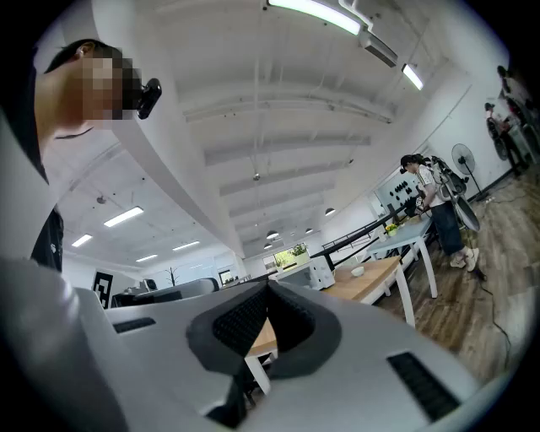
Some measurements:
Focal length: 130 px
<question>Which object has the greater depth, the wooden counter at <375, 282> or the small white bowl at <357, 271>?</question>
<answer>the small white bowl</answer>
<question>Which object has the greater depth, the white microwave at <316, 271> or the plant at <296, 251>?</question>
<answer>the plant</answer>
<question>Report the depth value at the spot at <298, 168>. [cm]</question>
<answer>416.6 cm</answer>
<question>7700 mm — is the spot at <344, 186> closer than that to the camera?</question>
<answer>yes</answer>
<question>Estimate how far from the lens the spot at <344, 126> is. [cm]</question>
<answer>283.2 cm</answer>
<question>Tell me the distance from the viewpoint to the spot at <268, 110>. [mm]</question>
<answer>1859 mm</answer>
